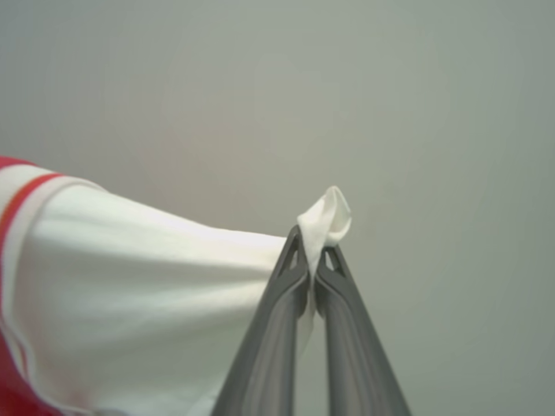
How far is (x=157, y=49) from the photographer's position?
26.5 centimetres

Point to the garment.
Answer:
(134,289)

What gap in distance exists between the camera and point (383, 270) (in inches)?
10.99

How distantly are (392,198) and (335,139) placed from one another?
78mm

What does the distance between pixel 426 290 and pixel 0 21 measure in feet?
1.73

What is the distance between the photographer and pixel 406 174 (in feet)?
0.84

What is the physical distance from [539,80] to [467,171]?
100 millimetres

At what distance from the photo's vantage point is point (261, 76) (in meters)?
0.26

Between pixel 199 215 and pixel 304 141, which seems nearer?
pixel 304 141

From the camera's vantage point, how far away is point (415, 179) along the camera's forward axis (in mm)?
254

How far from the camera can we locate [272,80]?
10.38 inches

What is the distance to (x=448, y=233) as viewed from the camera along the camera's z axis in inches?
10.26

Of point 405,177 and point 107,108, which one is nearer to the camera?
point 405,177

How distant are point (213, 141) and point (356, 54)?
16.3cm

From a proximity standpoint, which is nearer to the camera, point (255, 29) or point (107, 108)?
point (255, 29)

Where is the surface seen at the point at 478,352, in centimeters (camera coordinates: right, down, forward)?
(21.9, 15.8, 28.6)

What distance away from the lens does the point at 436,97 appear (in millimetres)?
240

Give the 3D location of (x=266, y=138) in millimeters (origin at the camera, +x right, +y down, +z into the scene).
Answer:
(-11, -69, 284)
